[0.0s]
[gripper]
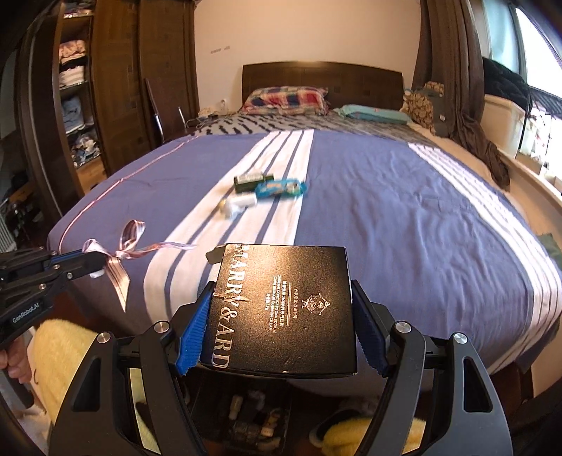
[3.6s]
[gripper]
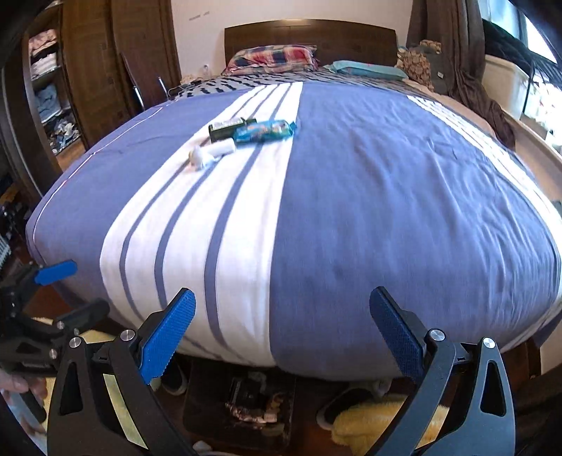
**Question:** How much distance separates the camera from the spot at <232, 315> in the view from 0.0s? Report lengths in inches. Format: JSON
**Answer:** {"value_in": 3.8}

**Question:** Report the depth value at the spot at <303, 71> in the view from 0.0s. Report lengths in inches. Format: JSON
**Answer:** {"value_in": 60.8}

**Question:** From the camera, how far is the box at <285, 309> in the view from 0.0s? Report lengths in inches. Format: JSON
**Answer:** {"value_in": 3.9}

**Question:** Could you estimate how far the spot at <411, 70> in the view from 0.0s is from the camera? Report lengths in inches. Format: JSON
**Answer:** {"value_in": 51.2}

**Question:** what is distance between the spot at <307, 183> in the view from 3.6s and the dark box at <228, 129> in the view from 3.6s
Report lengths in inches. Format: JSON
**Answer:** {"value_in": 7.7}

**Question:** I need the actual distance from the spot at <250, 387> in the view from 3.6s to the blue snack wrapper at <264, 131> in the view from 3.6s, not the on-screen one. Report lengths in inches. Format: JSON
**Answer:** {"value_in": 23.3}

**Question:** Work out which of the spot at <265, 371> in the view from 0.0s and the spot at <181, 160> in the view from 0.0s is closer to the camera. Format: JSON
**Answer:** {"value": "spot at <265, 371> in the view from 0.0s"}

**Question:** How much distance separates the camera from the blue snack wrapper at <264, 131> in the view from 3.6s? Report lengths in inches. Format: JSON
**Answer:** {"value_in": 11.4}

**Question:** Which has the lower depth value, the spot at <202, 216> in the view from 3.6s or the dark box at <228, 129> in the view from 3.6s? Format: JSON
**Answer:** {"value": "spot at <202, 216> in the view from 3.6s"}

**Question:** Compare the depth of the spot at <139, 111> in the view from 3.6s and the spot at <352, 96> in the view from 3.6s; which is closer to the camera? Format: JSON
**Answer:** {"value": "spot at <352, 96> in the view from 3.6s"}

